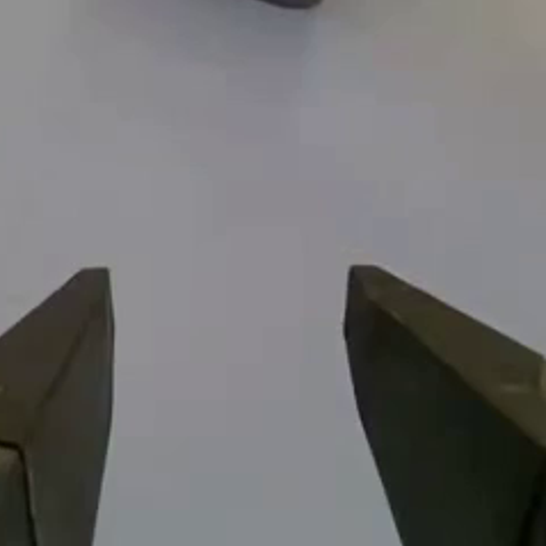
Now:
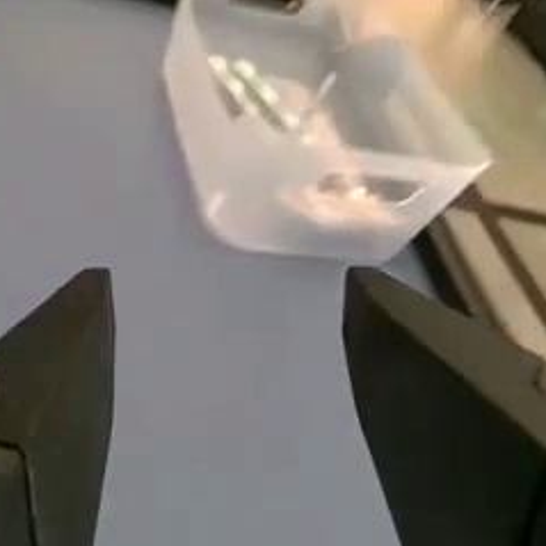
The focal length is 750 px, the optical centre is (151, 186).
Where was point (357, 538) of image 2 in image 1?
out of view
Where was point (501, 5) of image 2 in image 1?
out of view
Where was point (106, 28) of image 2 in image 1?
out of view
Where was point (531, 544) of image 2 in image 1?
on the gripper
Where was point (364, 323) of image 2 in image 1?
on the gripper
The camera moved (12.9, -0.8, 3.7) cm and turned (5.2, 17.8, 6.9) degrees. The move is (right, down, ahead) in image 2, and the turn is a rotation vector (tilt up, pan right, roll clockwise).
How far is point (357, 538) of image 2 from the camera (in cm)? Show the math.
Same point in image 1: out of view, so can't triangulate
Depth ≈ 29.9 cm
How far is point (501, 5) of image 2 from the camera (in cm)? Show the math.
Same point in image 1: out of view, so can't triangulate
Depth ≈ 337.8 cm
